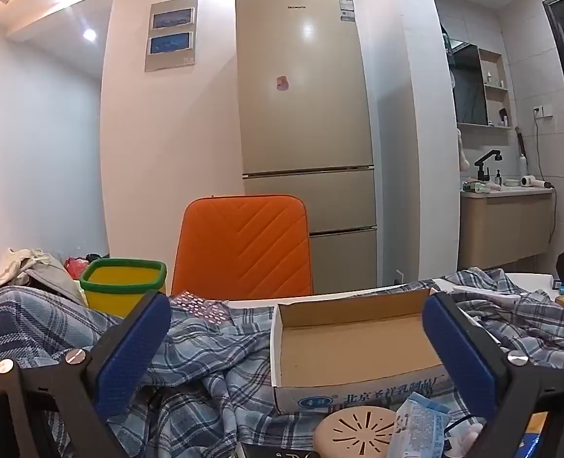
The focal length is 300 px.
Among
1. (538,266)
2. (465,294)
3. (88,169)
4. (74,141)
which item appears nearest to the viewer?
(465,294)

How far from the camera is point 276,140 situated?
109.7 cm

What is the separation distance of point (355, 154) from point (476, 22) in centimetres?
175.8

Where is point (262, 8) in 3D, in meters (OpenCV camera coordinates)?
(-0.091, -0.908, 0.990)

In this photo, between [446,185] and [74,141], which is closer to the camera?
[446,185]

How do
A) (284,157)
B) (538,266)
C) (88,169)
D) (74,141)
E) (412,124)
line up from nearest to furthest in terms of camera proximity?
(284,157)
(412,124)
(538,266)
(74,141)
(88,169)

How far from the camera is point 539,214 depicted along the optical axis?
1292mm

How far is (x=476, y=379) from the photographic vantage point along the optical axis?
0.206 ft

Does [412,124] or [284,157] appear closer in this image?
[284,157]

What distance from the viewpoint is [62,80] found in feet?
7.388

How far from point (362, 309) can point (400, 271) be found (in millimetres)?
1216

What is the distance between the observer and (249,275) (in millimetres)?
728

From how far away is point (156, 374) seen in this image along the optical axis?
0.756 ft

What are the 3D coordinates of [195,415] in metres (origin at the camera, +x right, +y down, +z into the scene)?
(-0.083, 0.179, 0.235)

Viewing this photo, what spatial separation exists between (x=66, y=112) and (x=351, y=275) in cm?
322.4

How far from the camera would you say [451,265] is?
1.316 metres

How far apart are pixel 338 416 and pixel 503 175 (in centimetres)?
218.1

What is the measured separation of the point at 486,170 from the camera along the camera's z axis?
1629 millimetres

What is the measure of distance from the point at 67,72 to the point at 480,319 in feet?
12.315

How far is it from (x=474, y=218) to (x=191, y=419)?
151.9 cm

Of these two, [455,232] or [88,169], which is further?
[88,169]

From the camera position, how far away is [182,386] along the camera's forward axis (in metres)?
0.262

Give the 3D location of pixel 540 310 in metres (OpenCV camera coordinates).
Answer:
(0.351, 0.122, 0.281)
